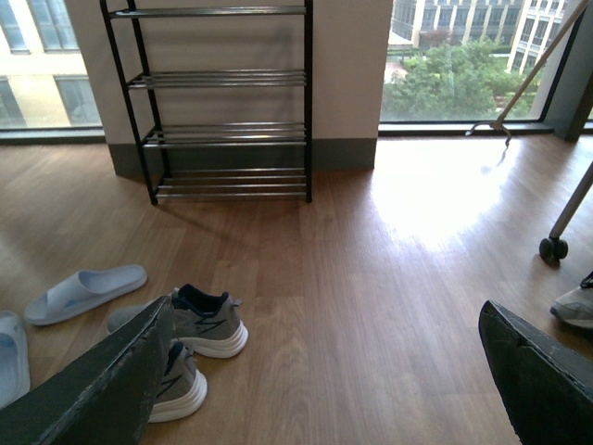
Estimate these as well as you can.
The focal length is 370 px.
- So how far is the surface at (435,416) from the caster at (555,247)?
- 59.3 centimetres.
- Estimate the camera's range to the surface at (435,416).
- 61.0 centimetres.
- Camera-to-surface at (408,151) range?
- 154.7 centimetres.
- Check if the caster at (555,247) is closer to camera than the surface at (572,336).
- No.
- Say which is nearer to the lens: the surface at (184,361) or the surface at (481,89).
- The surface at (184,361).
- Is the surface at (208,375) farther from the camera than the surface at (354,194), or is it the other way around?
- The surface at (354,194).
